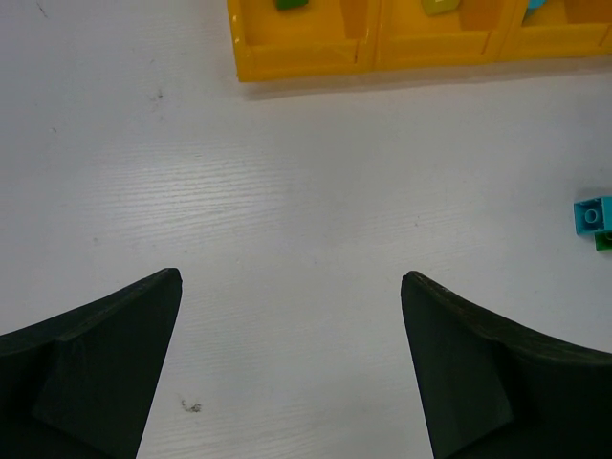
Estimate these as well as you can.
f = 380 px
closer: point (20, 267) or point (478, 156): Point (20, 267)
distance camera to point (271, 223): 33 centimeters
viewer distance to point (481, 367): 8 centimeters
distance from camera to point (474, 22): 35 centimeters
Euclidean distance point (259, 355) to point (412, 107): 27 centimeters
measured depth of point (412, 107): 36 centimeters
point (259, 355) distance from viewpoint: 32 centimeters
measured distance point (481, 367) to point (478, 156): 32 centimeters
